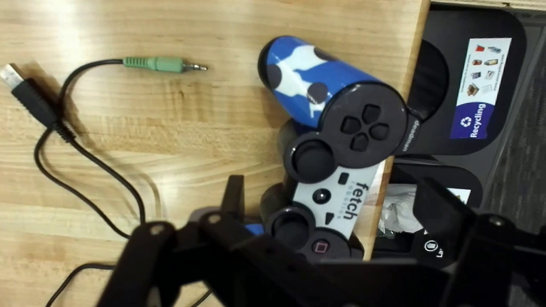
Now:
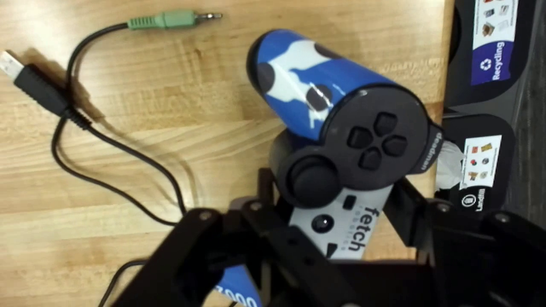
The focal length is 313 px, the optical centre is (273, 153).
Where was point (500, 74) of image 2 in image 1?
[478, 133]
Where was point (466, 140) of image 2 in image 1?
hidden
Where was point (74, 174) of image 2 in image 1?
[50, 177]
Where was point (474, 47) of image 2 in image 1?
[457, 104]
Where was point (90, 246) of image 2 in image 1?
[54, 243]
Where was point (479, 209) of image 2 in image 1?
[440, 255]
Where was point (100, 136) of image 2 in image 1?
[80, 149]
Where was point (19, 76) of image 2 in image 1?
[17, 87]
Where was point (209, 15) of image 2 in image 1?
[195, 65]
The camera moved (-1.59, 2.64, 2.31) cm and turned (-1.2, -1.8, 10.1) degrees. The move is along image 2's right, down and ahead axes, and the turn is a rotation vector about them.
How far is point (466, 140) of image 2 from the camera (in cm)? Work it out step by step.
Match in image 1: hidden, so can't triangulate
Depth ~ 70.2 cm
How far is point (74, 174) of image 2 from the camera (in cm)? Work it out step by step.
Match in image 1: (50, 177)
Lens distortion: small
Without the rotation = (50, 177) rotated by (1.2, 1.8, -10.1) degrees = (72, 207)
Parallax in y = 207 - 174 = 33 px
Pixels from centre = 207 - 153 = 54 px
Depth = (focal length * move down - pixels from centre * move ahead) / parallax = (313 * 2.64 - 54 * 2.31) / 33 = (826.32 - 124.74) / 33 = 701.58 / 33 = 21.3 cm
